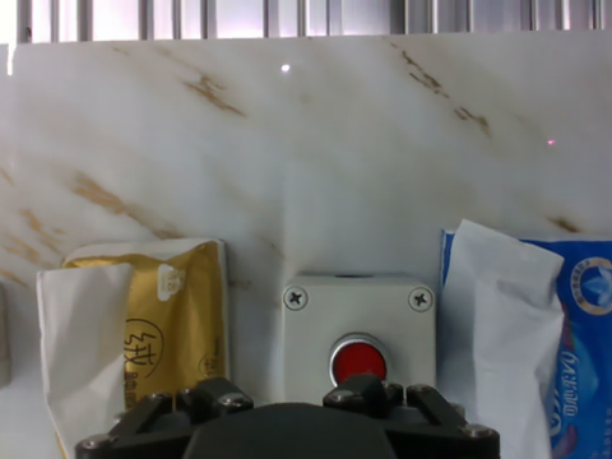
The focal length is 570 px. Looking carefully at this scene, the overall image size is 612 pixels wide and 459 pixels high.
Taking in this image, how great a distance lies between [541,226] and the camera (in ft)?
1.174

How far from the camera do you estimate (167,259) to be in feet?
1.013

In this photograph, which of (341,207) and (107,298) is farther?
(341,207)

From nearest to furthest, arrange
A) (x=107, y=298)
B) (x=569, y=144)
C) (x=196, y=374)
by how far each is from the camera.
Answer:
(x=107, y=298)
(x=196, y=374)
(x=569, y=144)

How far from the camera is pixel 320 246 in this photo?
36.2 centimetres

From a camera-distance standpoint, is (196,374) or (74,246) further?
(74,246)

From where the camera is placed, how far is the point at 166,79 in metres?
0.365

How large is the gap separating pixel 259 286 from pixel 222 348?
4.8 centimetres

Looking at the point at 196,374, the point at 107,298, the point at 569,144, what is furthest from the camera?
the point at 569,144

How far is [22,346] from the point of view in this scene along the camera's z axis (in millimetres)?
368

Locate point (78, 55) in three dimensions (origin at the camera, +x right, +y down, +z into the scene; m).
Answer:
(-0.145, -0.111, 0.367)

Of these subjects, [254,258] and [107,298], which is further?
[254,258]

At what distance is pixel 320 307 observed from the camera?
0.914ft

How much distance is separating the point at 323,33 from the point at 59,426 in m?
0.267

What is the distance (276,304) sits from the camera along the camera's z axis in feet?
1.190

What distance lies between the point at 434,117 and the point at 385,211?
65 millimetres

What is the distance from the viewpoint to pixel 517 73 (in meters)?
0.358

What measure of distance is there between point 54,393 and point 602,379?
0.913ft

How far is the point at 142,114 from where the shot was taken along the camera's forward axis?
1.199 ft

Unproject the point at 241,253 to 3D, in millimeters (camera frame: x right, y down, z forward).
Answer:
(-41, 15, 363)

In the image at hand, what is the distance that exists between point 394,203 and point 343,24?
11.7cm

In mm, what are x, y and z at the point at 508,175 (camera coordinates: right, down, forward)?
(125, -34, 359)

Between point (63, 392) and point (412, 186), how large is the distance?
0.227 m
